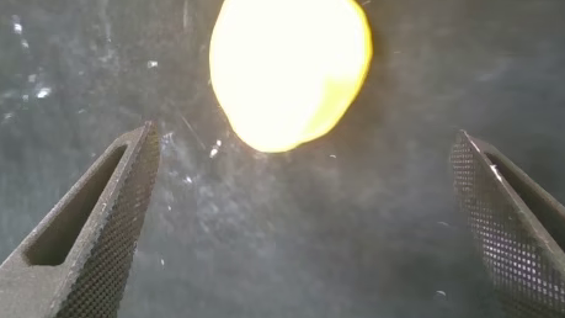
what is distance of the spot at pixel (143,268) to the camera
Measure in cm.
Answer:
25.5 cm
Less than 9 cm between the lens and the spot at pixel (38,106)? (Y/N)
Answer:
N
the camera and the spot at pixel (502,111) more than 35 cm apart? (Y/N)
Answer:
N
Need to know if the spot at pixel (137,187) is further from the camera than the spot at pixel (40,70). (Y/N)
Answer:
N
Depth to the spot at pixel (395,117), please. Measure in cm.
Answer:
20.5 cm
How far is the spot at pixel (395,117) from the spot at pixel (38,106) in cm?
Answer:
19.9 cm
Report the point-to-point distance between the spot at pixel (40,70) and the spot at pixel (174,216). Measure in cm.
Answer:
11.1 cm
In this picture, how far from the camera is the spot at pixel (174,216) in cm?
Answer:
23.9 cm
